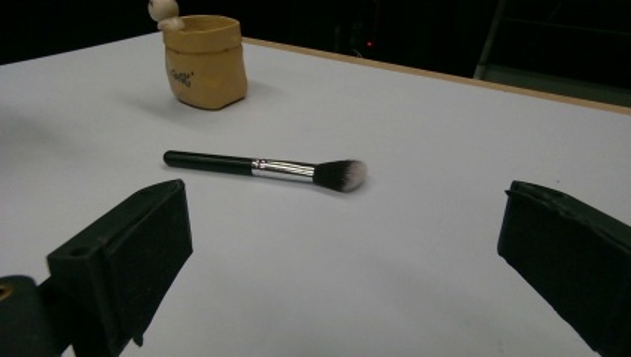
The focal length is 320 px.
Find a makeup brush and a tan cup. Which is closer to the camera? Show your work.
Makeup brush: pixel (338, 174), depth ~ 21.6 cm
Tan cup: pixel (204, 48), depth ~ 29.6 cm
Depths: 21.6 < 29.6
Answer: makeup brush
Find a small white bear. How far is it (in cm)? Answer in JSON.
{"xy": [165, 20], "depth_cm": 30.2}
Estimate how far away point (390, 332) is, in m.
0.144
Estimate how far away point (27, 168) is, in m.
0.246
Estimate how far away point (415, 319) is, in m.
0.149
